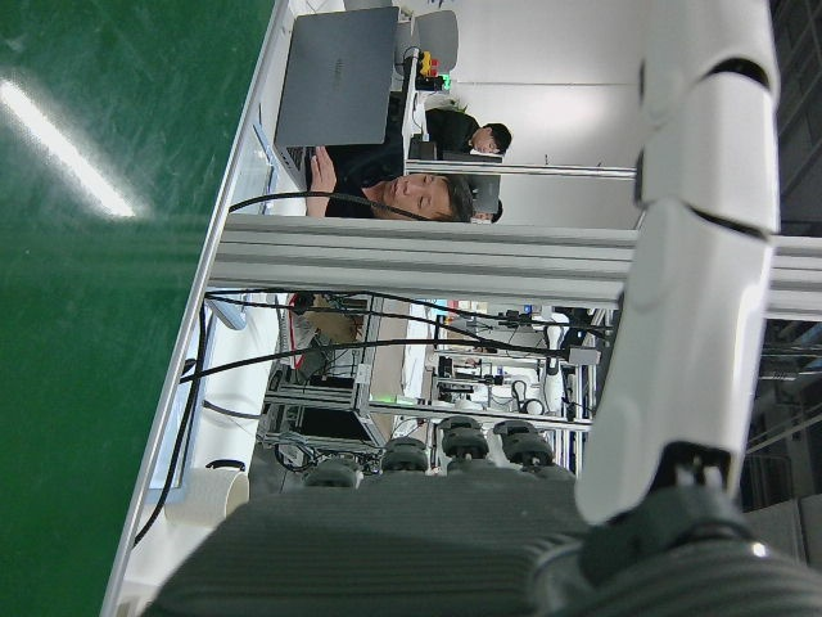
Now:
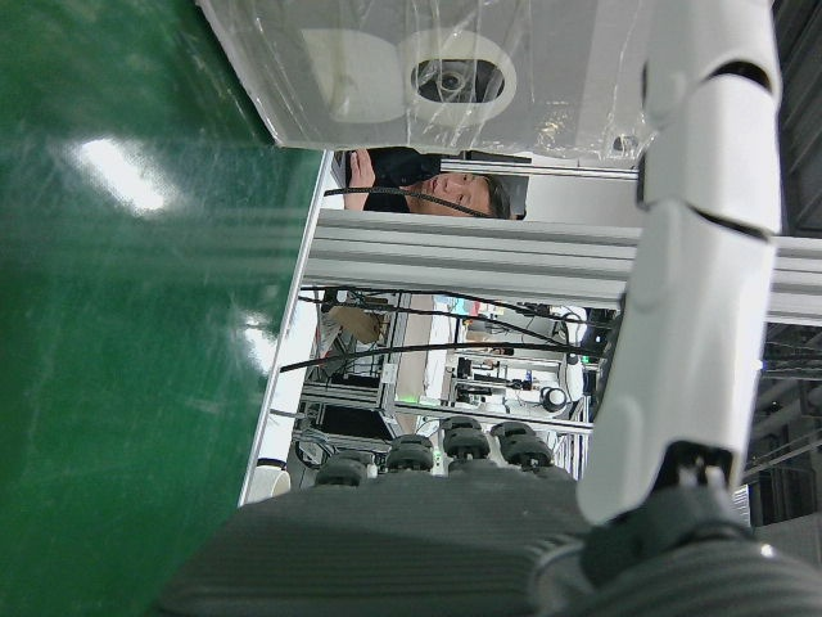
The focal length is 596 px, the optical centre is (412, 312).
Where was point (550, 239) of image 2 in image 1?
[467, 240]
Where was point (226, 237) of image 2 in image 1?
[109, 247]
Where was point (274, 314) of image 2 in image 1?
[179, 318]
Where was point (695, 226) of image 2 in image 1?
moved
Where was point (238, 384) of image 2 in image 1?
[131, 385]
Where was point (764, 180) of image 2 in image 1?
moved
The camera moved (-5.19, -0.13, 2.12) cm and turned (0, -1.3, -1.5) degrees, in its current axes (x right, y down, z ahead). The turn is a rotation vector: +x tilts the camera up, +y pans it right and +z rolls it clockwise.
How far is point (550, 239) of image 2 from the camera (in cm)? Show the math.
Same point in image 1: (467, 240)
Lens distortion: small
Without the rotation = (467, 240) rotated by (0, 1.3, 1.5) degrees = (483, 241)
Shift in x = 483 - 550 = -67 px
Pixels from centre = 483 - 412 = 71 px
Depth = (focal length * move right - pixels from centre * move ahead) / shift = (596 * (-5.19) - 71 * 2.12) / (-67) = (-3093.24 - 150.52) / (-67) = -3243.76 / (-67) = 48.4 cm
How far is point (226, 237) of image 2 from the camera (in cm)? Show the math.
Same point in image 1: (109, 247)
Lens distortion: small
Without the rotation = (109, 247) rotated by (0, 1.3, 1.5) degrees = (128, 240)
Shift in x = 128 - 226 = -98 px
Pixels from centre = 128 - 412 = -284 px
Depth = (focal length * move right - pixels from centre * move ahead) / shift = (596 * (-5.19) - (-284) * 2.12) / (-98) = (-3093.24 - (-602.08)) / (-98) = -2491.16 / (-98) = 25.4 cm
